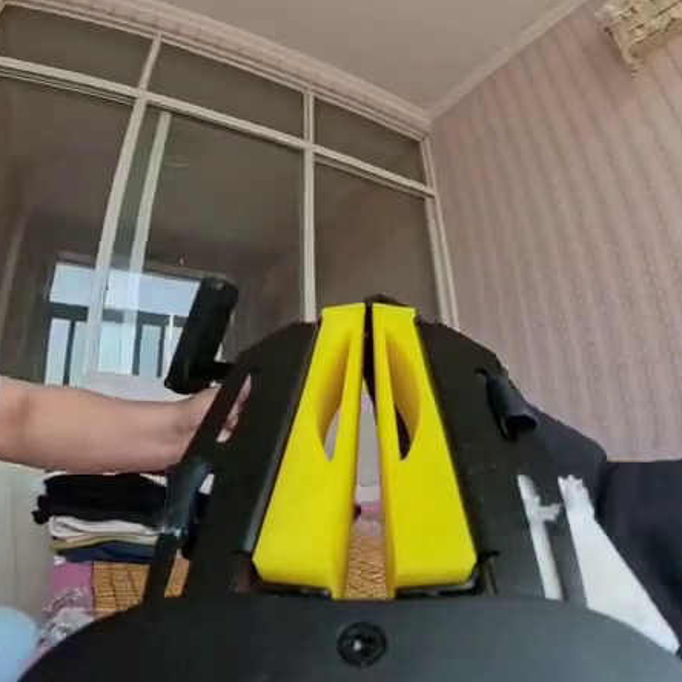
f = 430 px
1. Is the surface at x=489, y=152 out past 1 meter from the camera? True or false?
true
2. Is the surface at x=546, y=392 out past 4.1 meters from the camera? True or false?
false
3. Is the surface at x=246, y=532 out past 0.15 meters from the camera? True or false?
false
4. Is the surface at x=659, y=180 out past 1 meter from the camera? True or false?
true
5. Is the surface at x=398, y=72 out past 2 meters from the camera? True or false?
true
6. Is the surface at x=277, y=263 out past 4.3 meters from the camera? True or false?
false
